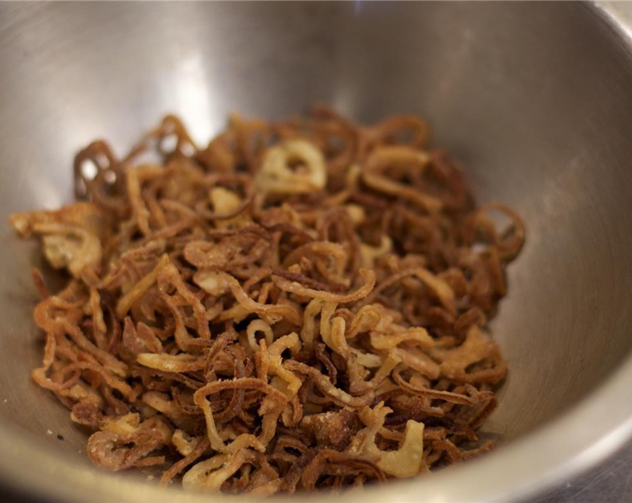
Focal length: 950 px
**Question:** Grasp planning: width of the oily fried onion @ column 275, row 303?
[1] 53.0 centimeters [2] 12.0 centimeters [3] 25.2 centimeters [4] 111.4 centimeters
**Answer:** 2

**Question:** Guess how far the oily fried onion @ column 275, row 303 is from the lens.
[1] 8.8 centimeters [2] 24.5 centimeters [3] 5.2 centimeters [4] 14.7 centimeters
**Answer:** 2

